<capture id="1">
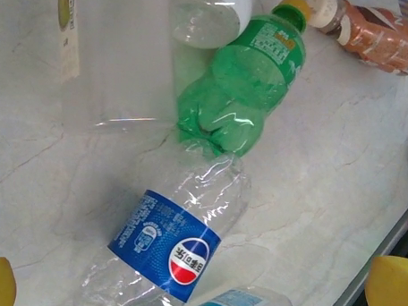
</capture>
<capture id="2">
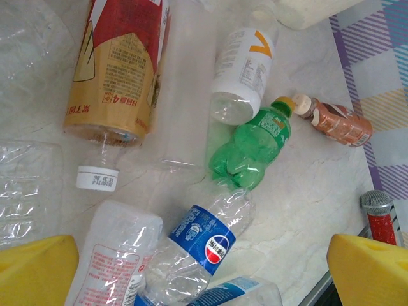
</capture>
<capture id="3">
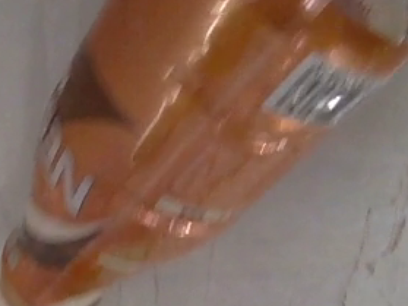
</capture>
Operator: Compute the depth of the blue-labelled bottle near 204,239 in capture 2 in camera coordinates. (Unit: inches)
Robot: Approximately 8.9 inches.
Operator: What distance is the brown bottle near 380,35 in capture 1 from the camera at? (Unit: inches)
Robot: Roughly 14.4 inches from the viewpoint.
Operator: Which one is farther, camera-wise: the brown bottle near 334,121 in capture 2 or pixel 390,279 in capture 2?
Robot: The brown bottle near 334,121 in capture 2 is deeper.
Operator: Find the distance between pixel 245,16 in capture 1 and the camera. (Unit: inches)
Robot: Maybe 8.8 inches.
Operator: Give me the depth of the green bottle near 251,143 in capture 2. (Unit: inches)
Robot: Close to 11.1 inches.
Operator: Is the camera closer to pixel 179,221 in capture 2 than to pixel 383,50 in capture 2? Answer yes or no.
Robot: Yes.
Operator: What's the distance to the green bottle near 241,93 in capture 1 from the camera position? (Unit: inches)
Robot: It's 9.1 inches away.
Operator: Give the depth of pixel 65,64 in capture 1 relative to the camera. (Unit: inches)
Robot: Maybe 7.3 inches.
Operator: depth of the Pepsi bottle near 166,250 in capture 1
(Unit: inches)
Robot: 7.4 inches or so.
